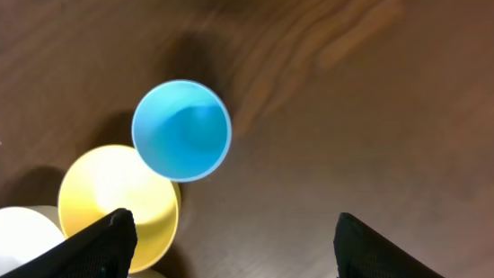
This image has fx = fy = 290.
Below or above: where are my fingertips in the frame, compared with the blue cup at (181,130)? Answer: In the frame, the fingertips are below the blue cup at (181,130).
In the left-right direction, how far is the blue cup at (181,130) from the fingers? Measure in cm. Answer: About 5.1cm left.
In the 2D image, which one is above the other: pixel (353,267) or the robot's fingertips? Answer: The robot's fingertips appear above pixel (353,267) in the 2D image.
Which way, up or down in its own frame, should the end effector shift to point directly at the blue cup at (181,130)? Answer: In the tool frame, the vertical direction toward the blue cup at (181,130) is down.
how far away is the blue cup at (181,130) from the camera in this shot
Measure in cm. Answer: The camera is 29.7cm from the blue cup at (181,130).
